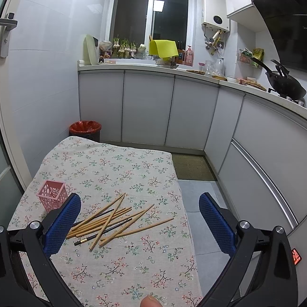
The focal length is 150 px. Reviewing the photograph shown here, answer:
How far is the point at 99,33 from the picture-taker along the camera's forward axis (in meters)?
1.192

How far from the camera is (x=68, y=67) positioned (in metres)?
0.784

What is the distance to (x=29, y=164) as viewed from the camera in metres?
0.565

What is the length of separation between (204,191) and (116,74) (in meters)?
1.120

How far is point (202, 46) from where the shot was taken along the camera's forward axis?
1.298 metres

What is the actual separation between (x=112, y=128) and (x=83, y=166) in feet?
2.310

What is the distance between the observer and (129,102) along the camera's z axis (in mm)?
1131

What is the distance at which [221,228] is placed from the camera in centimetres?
8.1

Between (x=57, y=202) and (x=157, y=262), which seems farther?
(x=57, y=202)

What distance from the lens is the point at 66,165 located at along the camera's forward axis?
0.576 meters

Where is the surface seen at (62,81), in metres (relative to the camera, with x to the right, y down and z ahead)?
(-0.613, -0.499, 0.765)

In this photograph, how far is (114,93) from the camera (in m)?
1.082

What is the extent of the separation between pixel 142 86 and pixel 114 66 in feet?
0.907

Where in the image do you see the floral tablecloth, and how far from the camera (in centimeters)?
(117, 170), 61.0 centimeters

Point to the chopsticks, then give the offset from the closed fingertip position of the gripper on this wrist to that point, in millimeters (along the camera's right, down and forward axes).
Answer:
(112, 221), offset (-112, 172, 273)

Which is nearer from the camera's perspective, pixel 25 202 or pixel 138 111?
pixel 25 202

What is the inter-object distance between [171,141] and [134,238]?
1051 millimetres

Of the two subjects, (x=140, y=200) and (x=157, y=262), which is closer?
(x=157, y=262)

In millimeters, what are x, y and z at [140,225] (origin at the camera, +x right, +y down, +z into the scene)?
(-34, 220, 401)
